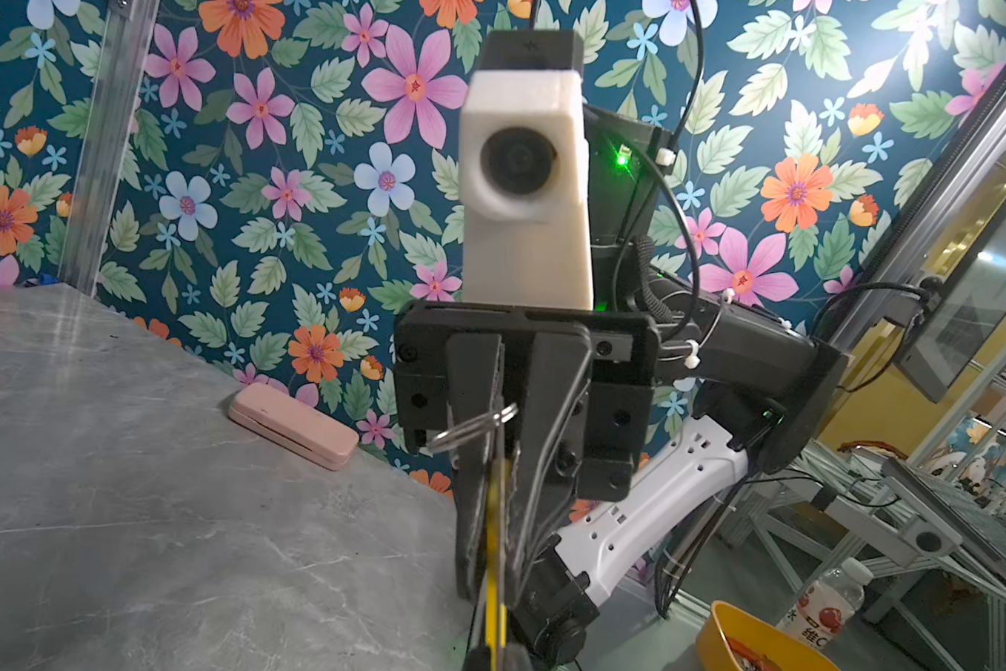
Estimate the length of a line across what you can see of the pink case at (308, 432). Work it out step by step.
Real span ~ 16.2 cm
Edge pixels: (236, 396), (350, 453)
Span in pixels = sqrt((350 - 236)**2 + (453 - 396)**2) = 127 px
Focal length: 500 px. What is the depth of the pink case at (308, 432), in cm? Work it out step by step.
Distance from the camera = focal length * real span / span in pixels = 500 * 16.2 / 127 = 63.8 cm
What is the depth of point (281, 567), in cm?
50.6
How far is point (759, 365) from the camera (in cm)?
40.7
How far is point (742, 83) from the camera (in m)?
0.61
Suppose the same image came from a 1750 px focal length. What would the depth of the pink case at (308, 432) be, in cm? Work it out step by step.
Distance from the camera = focal length * real span / span in pixels = 1750 * 16.2 / 127 = 223.2 cm
